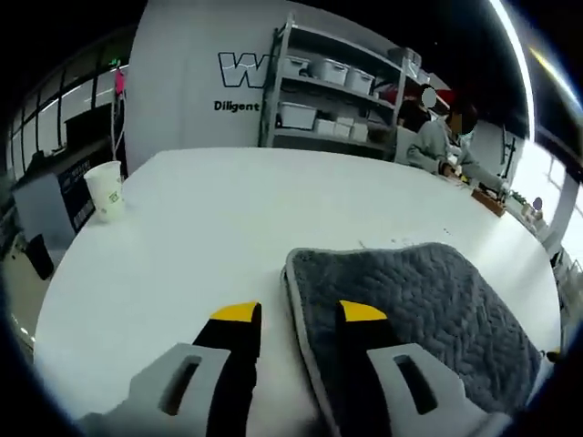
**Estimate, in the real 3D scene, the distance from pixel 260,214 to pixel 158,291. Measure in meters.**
It's about 0.185 m.

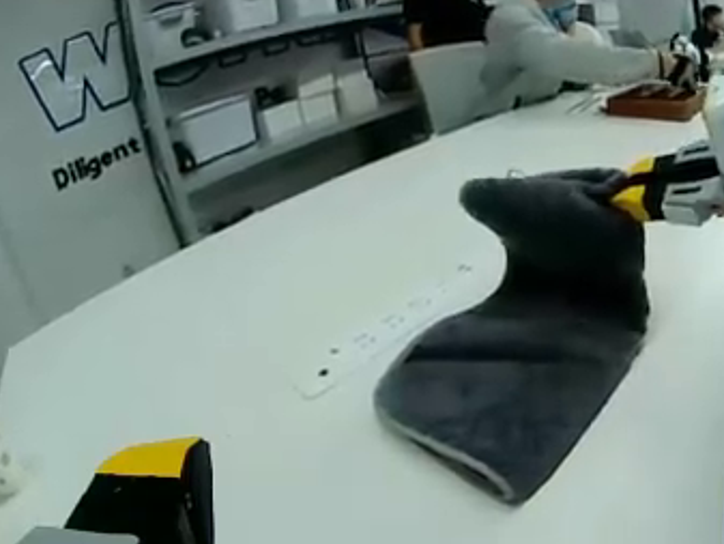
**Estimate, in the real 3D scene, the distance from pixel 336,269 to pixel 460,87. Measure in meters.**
It's about 1.345 m.

